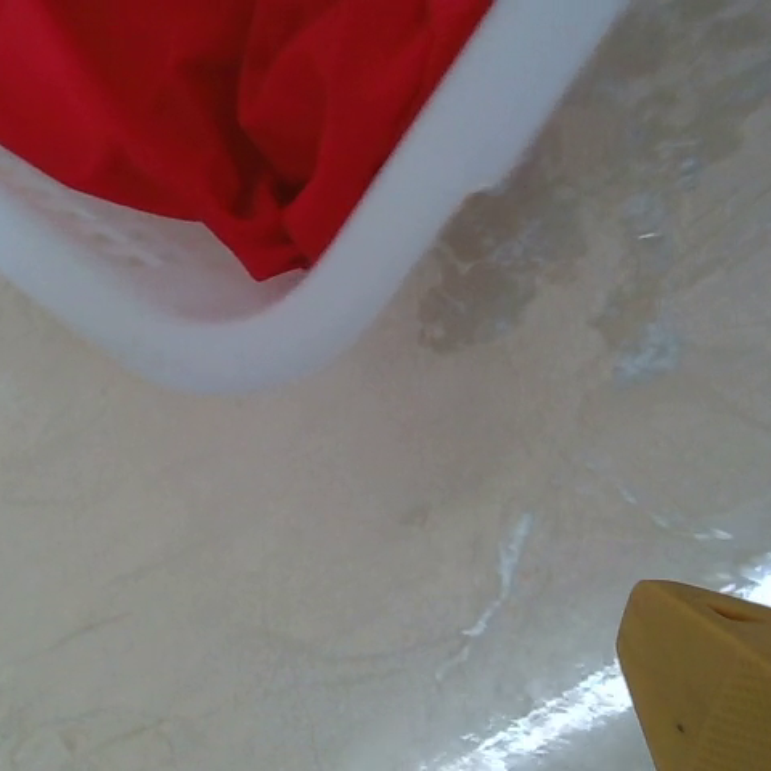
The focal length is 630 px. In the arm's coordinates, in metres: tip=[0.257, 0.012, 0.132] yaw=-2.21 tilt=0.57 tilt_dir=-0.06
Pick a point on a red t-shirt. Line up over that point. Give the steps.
Red t-shirt: pixel (187, 113)
Going straight down, the gripper lands at: (424, 484)
Error right in the picture ≈ -0.044 m
Error up in the picture ≈ 0.098 m
Picture right, in the arm's axes = (cos(yaw), sin(yaw)) = (cos(-2.21), sin(-2.21)) = (-0.597, -0.803)
Picture up, in the arm's axes = (-sin(yaw), cos(yaw)) = (0.803, -0.597)
Move = error right × picture right + error up × picture up = -0.044 × (-0.597, -0.803) + 0.098 × (0.803, -0.597) = (0.105, -0.023) m
New position = tip + move = (0.257, 0.012) + (0.105, -0.023) = (0.362, -0.011) m
Length of the move = √(0.105² + (-0.023)²) = 0.107 m
Lined up to begin with (within 0.02 m)? 0.107 ≥ 0.02, so no
